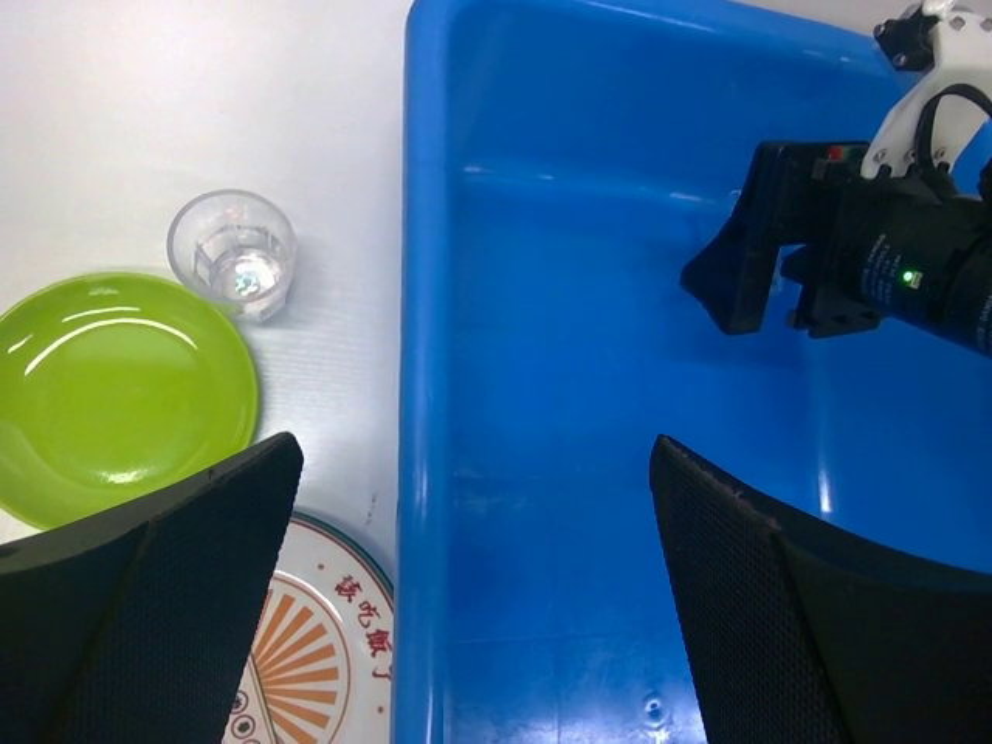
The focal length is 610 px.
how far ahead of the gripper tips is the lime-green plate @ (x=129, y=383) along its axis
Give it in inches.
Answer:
5.4 inches.
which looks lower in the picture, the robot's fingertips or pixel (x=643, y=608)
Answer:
Pixel (x=643, y=608).
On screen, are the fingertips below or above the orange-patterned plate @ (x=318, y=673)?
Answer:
Above.
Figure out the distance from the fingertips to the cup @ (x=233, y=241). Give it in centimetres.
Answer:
28.1 centimetres.
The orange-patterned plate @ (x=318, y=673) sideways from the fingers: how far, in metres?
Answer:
Left 0.098 metres.
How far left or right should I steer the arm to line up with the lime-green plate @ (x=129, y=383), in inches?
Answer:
Left 8.3 inches.
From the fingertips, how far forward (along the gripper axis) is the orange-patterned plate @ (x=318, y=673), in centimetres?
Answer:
0.8 centimetres.
